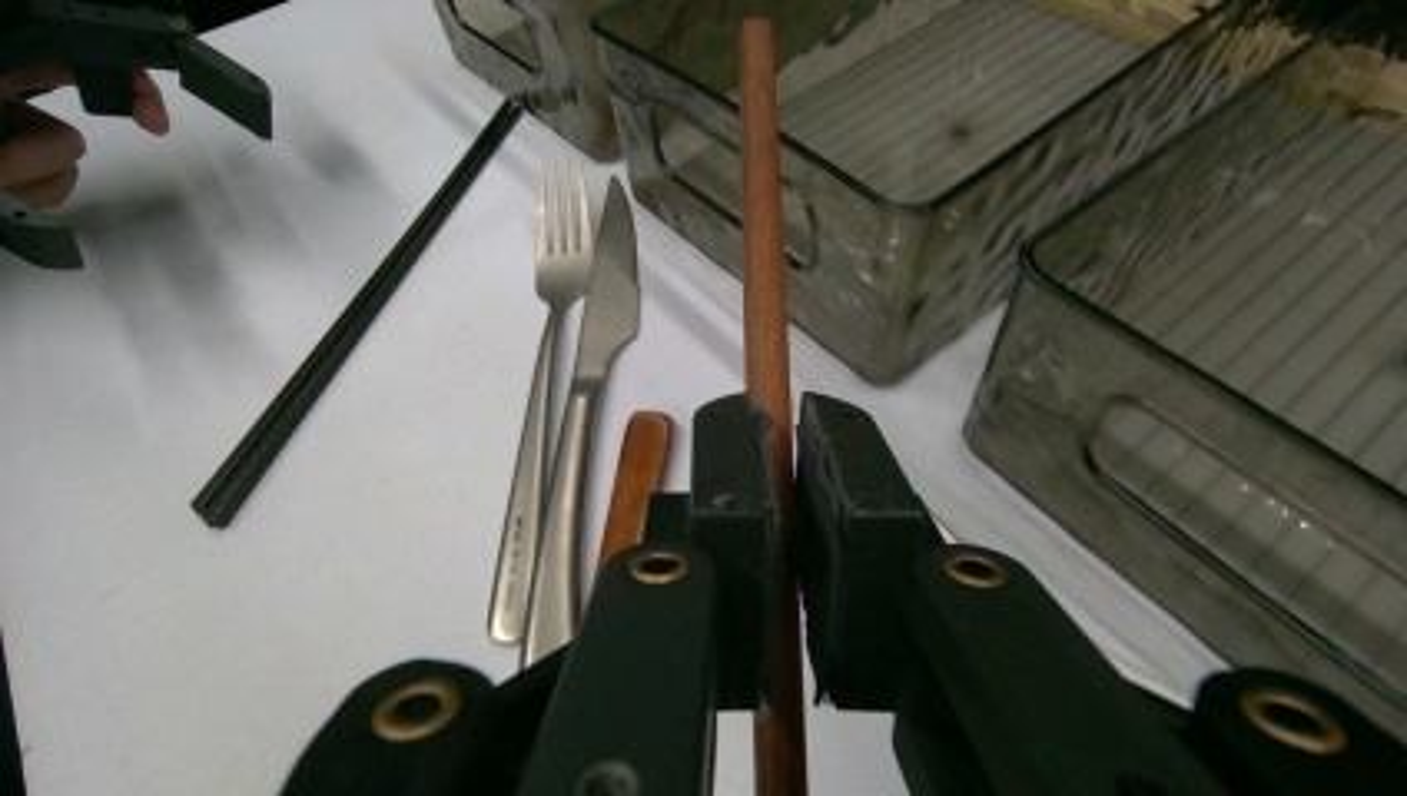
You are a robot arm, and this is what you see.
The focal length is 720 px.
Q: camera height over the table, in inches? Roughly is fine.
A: 8 in
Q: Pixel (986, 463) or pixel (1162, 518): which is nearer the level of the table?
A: pixel (986, 463)
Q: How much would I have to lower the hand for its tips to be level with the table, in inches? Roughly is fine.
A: 4 in
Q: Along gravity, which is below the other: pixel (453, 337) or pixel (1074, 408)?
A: pixel (453, 337)
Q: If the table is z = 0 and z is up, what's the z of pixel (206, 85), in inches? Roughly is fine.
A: 2 in
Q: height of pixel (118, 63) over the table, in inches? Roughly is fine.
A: 3 in
